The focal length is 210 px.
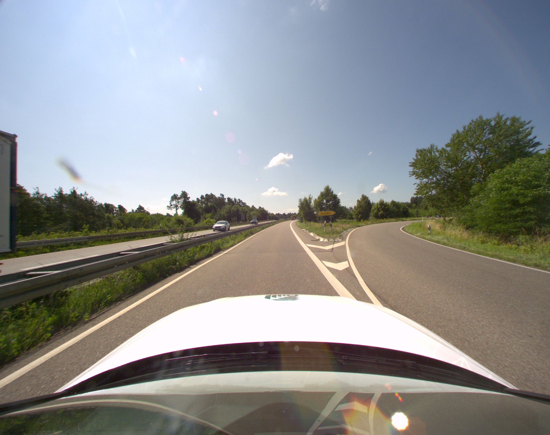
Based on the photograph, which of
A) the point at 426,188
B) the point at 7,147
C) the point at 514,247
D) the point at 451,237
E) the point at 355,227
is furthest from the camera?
the point at 426,188

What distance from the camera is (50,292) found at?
10.4 ft

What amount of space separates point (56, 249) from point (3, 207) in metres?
1.79

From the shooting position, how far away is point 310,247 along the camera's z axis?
10853mm

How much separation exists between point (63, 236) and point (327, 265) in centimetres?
870

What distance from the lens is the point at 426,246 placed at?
1070cm

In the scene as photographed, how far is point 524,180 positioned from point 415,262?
51.1 ft

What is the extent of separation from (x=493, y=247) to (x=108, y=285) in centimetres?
1415

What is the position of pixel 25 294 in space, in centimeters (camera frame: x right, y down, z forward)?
(-358, 109, 290)

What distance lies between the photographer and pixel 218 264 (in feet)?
23.8

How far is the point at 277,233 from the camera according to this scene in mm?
21861

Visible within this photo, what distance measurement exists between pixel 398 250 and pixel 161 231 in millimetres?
22310

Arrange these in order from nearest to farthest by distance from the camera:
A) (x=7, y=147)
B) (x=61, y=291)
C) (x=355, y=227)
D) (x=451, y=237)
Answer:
(x=61, y=291) < (x=7, y=147) < (x=451, y=237) < (x=355, y=227)

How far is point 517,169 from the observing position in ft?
53.1

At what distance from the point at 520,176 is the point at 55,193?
86.2ft

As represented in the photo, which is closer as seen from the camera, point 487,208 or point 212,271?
point 212,271

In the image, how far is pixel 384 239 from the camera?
1394 cm

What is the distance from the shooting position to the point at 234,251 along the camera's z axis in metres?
10.4

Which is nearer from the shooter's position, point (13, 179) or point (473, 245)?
point (13, 179)

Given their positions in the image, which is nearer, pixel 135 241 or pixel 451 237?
pixel 451 237

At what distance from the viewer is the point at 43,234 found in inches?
242

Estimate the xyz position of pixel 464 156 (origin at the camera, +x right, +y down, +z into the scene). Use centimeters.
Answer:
(2716, -859, 3007)

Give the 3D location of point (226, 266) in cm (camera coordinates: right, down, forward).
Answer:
(-172, 164, 683)
